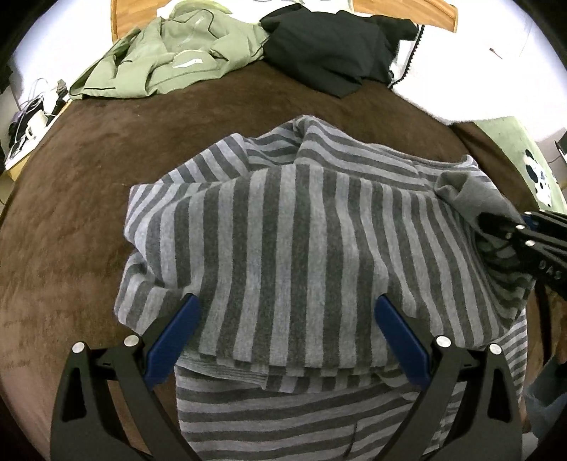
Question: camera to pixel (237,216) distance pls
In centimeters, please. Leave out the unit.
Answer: 12.0

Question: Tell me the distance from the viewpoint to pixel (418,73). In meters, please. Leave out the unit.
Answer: 0.312

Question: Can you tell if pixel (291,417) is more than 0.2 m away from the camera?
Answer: No

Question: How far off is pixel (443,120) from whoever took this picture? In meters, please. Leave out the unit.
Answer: 0.336

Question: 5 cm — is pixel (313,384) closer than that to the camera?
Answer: No

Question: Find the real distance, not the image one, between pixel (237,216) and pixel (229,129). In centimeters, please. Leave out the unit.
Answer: 17.2

